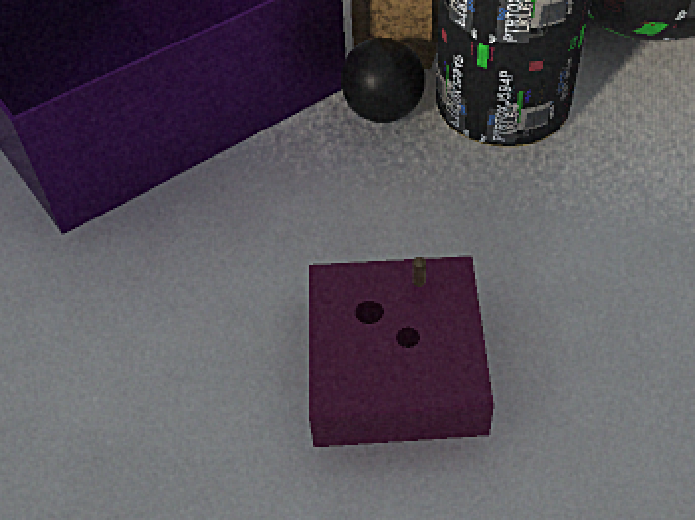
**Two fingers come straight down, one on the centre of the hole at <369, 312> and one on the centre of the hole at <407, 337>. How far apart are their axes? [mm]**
18 millimetres

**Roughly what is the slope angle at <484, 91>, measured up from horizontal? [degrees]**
90°

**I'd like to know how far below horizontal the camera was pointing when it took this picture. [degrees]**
53°

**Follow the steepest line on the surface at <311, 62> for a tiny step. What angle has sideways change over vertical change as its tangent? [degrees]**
0°

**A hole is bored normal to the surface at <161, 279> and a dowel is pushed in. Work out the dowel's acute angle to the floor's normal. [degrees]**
0°

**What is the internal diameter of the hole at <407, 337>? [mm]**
9 millimetres

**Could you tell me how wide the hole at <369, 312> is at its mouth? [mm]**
11 millimetres

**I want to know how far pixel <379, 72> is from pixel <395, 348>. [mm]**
138 millimetres

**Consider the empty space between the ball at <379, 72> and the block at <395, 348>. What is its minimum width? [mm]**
88 millimetres

